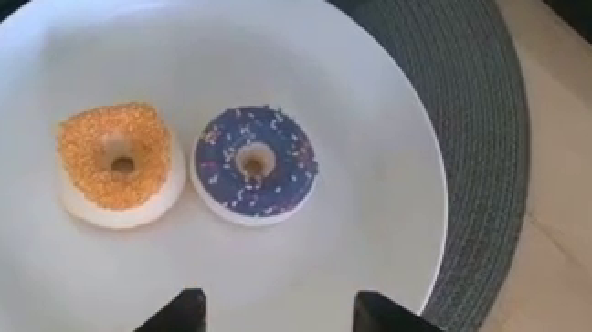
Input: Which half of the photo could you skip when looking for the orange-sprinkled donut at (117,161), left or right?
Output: right
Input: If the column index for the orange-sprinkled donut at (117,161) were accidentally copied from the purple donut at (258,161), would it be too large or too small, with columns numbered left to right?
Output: too large
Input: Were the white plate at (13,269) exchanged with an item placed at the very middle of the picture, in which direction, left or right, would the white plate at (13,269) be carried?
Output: right
